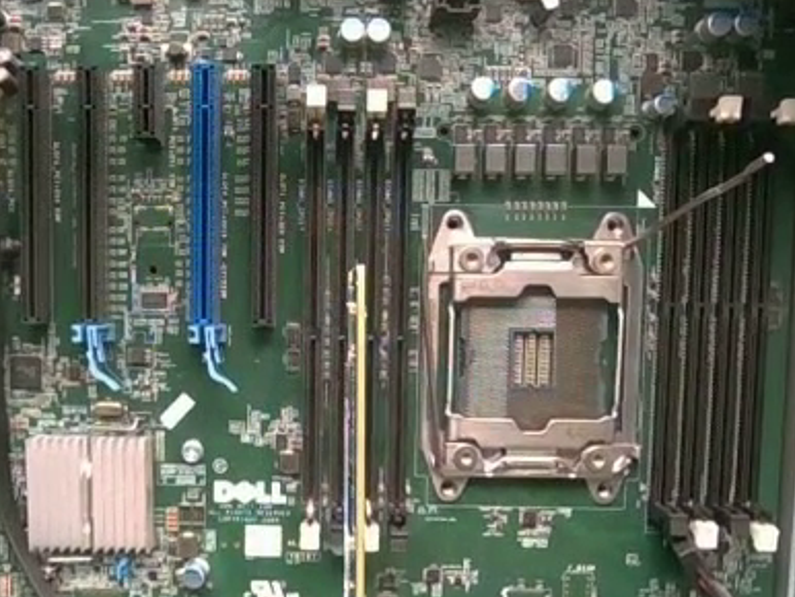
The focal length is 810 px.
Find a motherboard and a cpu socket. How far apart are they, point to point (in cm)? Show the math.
Motherboard: pixel (349, 318), depth ~ 28.8 cm
Cpu socket: pixel (532, 318), depth ~ 28.5 cm
Difference in the image plane ~ 6.4 cm
Depth difference = 28.8 - 28.5 = 0.3 cm
Total distance = sqrt(difference in the image plane**2 + depth difference**2) = sqrt(6.4**2 + 0.3**2) = 6.4 cm
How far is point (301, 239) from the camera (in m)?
0.289
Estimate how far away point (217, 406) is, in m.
0.295
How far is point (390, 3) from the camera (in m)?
0.282
